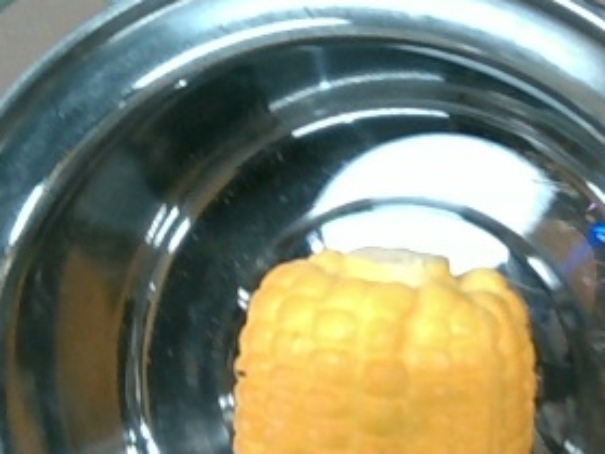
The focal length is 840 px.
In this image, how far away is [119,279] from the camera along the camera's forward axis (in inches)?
10.85

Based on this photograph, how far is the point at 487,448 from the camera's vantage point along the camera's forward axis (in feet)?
0.418

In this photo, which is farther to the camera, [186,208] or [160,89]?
[186,208]

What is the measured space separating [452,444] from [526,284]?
0.548 feet

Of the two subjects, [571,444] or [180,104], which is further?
[571,444]

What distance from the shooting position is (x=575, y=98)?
0.187m

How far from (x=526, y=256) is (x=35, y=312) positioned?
0.508 ft

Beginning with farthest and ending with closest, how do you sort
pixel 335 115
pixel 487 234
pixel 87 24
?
pixel 487 234, pixel 335 115, pixel 87 24

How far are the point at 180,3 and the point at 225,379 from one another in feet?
0.470

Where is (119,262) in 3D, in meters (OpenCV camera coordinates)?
(-0.056, 0.012, 0.272)

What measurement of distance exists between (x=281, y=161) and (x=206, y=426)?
0.098 meters

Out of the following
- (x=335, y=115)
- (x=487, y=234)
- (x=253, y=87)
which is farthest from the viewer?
(x=487, y=234)

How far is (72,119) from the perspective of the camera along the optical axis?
224 mm

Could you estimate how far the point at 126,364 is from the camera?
11.26 inches

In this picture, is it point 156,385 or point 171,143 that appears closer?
point 171,143

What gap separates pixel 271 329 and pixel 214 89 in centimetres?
11.4

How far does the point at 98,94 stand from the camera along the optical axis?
22.1 centimetres

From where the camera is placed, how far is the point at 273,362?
0.131 meters

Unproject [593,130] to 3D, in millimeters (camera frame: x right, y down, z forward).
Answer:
(70, -24, 198)

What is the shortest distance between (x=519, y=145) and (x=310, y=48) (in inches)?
3.28

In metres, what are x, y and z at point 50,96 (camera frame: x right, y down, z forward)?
(-0.061, -0.031, 0.221)

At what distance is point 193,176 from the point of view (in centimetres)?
27.2

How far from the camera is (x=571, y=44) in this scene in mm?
181
